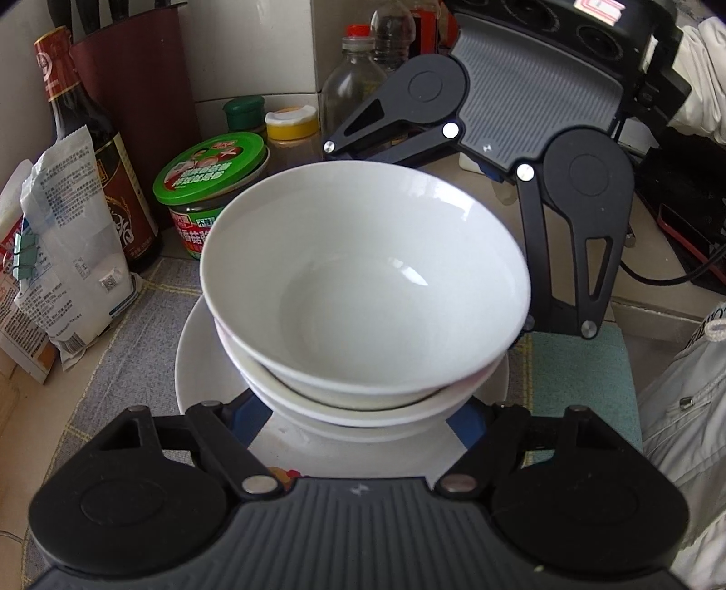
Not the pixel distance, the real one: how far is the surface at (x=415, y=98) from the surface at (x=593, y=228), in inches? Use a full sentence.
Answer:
The real-world distance between the surface at (x=415, y=98) and the surface at (x=593, y=228) is approximately 3.9 in.
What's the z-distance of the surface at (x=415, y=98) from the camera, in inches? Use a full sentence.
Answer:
The estimated depth of the surface at (x=415, y=98) from the camera is 5.5 in.
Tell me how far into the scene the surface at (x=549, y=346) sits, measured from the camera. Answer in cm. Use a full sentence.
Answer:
The camera sees the surface at (x=549, y=346) at a depth of 22.3 cm.
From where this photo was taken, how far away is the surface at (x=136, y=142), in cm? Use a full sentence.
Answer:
Seen from the camera, the surface at (x=136, y=142) lies at a depth of 22.9 cm.
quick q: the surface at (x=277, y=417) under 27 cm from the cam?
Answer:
Yes
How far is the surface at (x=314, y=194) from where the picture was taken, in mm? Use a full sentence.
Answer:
The surface at (x=314, y=194) is at a depth of 139 mm.
